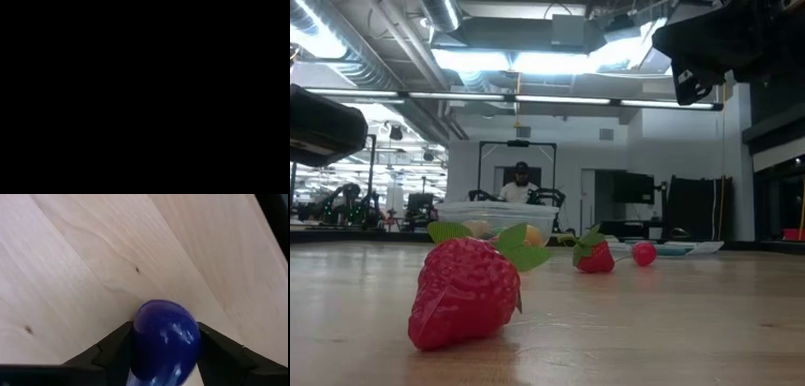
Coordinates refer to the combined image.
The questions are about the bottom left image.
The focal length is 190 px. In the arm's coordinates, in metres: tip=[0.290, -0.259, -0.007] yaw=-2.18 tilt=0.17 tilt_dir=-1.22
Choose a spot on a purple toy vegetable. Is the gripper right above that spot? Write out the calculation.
Purple toy vegetable: pixel (165, 345)
Spot straight below the gripper: (160, 331)
Offset right in the image ≈ -0.003 m
Offset up in the image ≈ 0.005 m (measured in the arm's xy plane; from this camera angle, the point appears below the landing spot)
Image right, in the arm's axes = (cos(yaw), sin(yaw)) = (cos(-2.18), sin(-2.18)) = (-0.572, -0.820)
Image up, in the arm's axes = (-sin(yaw), cos(yaw)) = (0.820, -0.572)
Move = offset right · image right + offset up · image up = -0.003 · (-0.572, -0.820) + 0.005 · (0.820, -0.572) = (0.006, 0.000) m
Goal = tip + move = (0.290, -0.259) + (0.006, 0.000) = (0.296, -0.259) m
Length of the move = √(0.006² + 0.000²) = 0.006 m
Lined up (within 0.02 m)? 0.006 < 0.02, so yes
